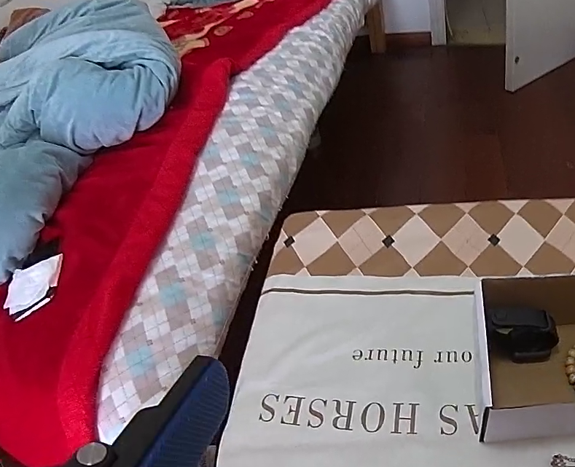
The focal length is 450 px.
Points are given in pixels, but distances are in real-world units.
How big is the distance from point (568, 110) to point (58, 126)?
161.8 cm

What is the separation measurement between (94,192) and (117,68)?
0.826 feet

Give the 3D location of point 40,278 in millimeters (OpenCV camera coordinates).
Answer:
(-323, 56, 511)

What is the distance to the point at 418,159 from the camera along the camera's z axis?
1358 mm

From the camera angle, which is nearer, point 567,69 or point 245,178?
point 245,178

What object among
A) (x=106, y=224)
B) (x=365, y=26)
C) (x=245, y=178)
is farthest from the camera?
(x=365, y=26)

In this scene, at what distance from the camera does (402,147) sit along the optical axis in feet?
4.67

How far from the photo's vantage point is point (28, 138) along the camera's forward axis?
2.515 feet

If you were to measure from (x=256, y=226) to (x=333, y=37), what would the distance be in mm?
717

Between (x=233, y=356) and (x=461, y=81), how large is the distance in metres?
1.59

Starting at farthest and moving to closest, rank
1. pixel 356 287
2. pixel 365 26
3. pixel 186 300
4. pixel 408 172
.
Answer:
pixel 365 26 > pixel 408 172 > pixel 186 300 > pixel 356 287

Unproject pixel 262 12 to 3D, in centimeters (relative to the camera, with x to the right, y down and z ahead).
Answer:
(-11.2, -70.0, 132.1)

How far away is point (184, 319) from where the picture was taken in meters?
0.50

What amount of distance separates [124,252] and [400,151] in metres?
1.09

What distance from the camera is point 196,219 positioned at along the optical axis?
60.0 centimetres

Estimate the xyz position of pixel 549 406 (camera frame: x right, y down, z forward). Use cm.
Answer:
(17.2, 12.2, 25.1)

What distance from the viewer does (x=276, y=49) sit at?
997 mm

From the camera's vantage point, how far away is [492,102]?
1.52 m

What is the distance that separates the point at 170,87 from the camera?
0.74 m

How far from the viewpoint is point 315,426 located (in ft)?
1.21

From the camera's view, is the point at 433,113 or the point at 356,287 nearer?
the point at 356,287

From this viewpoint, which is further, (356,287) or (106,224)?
(106,224)

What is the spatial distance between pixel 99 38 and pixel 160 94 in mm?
226
